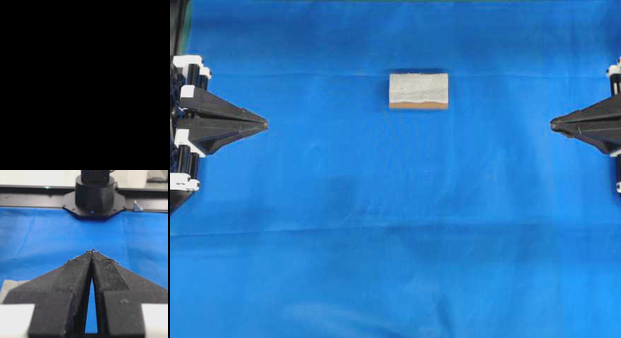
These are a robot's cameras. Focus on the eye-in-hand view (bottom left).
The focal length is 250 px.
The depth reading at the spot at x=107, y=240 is 25.0 in.
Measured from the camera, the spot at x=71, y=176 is 118.3 in away.
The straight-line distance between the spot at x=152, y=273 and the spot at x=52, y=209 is 25.2 in.
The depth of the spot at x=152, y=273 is 5.6 in.
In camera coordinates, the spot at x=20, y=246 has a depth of 24.3 in.
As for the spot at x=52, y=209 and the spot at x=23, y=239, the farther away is the spot at x=52, y=209.
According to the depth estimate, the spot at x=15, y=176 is 119.0 in from the camera.
